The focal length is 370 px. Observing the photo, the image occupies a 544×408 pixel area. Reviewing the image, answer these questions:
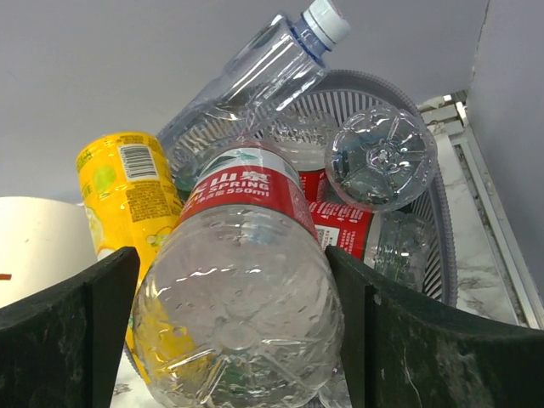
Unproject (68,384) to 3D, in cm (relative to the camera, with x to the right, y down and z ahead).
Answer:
(-5.0, 4.5, 8.6)

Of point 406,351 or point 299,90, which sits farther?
point 299,90

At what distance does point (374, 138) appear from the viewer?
22.3 centimetres

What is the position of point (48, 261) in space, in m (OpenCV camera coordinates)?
(-0.281, 0.072, 0.442)

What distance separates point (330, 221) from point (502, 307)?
349 mm

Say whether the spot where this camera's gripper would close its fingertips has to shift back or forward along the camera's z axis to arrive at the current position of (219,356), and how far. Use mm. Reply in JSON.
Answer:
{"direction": "back", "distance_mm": 43}

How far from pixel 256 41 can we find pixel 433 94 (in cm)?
41.3

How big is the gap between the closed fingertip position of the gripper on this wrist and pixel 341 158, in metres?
0.109

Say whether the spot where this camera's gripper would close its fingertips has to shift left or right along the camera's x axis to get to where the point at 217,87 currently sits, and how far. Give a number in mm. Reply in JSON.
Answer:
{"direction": "left", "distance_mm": 23}

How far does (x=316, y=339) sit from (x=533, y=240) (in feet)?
1.552

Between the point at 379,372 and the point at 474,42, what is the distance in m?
0.520

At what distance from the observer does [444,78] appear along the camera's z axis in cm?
54.3

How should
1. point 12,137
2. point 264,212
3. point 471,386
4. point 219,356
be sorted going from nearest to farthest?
1. point 471,386
2. point 219,356
3. point 264,212
4. point 12,137

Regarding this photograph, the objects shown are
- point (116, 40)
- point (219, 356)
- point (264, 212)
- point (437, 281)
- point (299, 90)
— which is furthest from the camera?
point (116, 40)

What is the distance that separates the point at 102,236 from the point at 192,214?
0.430ft

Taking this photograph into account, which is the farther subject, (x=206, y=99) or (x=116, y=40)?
(x=116, y=40)

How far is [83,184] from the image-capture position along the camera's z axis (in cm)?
25.8

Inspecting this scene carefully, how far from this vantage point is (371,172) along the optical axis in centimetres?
22.6

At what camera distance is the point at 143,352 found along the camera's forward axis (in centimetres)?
11.1

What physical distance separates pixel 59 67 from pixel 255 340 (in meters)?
0.447

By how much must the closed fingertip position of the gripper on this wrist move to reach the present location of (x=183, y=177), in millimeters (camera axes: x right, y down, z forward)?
(-53, -41, 142)

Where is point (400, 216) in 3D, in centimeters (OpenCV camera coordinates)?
(8.2, 0.8, 24.2)

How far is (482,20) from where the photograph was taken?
17.92 inches

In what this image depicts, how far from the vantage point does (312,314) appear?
0.110 metres

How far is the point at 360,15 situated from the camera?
1.375ft

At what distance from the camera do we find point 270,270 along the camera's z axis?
0.362 ft
